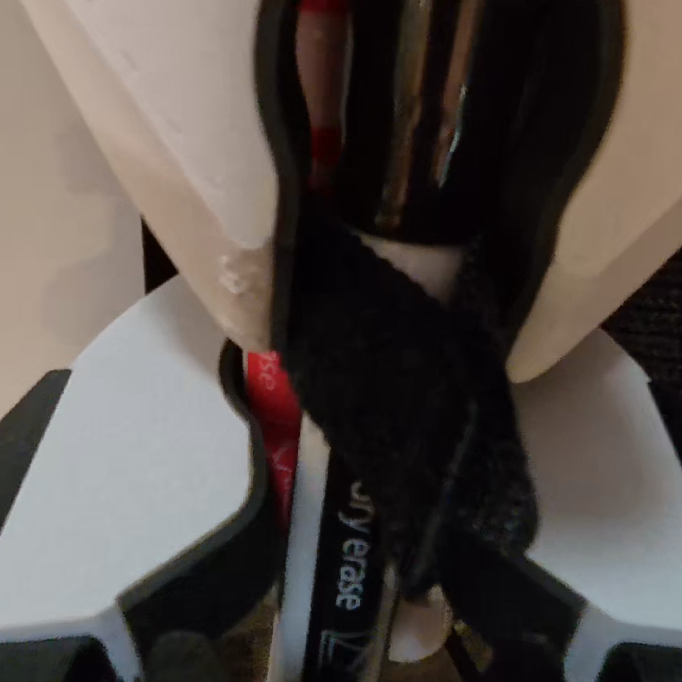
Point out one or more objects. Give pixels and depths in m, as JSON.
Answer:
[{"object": "markers", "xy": [424, 52], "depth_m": 0.058}, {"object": "loose strap", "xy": [397, 397], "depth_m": 0.062}]

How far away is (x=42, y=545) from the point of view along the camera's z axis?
0.237ft

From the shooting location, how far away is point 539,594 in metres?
0.067

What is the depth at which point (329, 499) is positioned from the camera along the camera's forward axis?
87mm

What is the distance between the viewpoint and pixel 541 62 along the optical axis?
5.9 cm

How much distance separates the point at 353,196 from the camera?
66 mm

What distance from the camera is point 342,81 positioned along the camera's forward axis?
66 millimetres
